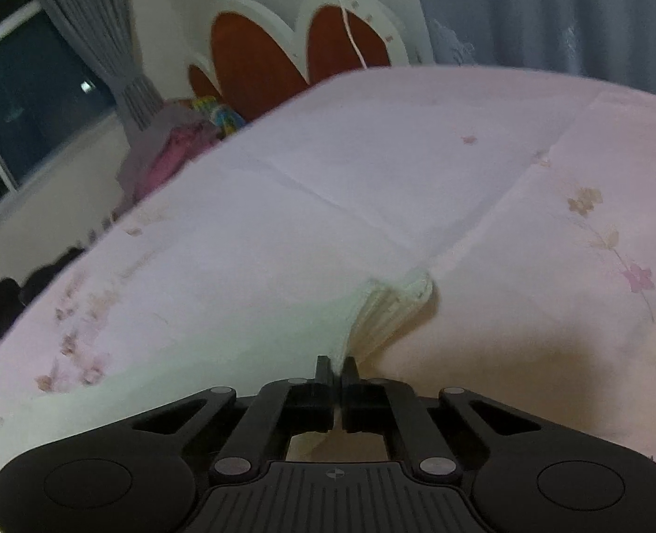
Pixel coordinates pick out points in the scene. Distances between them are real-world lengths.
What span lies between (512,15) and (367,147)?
0.391 metres

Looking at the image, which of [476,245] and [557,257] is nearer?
[557,257]

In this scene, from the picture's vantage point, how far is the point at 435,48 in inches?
21.96

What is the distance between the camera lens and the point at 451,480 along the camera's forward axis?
5.1cm

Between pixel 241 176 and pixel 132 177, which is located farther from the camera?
pixel 132 177

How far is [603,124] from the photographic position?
23.8 centimetres

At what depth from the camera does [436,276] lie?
0.190 m

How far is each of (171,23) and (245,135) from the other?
5.340 feet

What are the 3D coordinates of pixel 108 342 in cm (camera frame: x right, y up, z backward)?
(-19.8, -6.6, -26.4)

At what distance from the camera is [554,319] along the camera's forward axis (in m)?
0.142

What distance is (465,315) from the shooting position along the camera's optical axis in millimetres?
164

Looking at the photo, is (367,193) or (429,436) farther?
(367,193)

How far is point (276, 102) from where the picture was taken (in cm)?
113.3

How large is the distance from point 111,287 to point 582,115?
53.4cm

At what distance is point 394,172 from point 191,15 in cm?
170.6

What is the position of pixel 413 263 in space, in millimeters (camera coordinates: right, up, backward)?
(50, 2, -202)

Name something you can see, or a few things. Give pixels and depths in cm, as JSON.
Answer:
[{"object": "ribbed cuff", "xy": [396, 304], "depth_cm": 16.7}]

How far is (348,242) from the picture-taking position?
0.237 meters
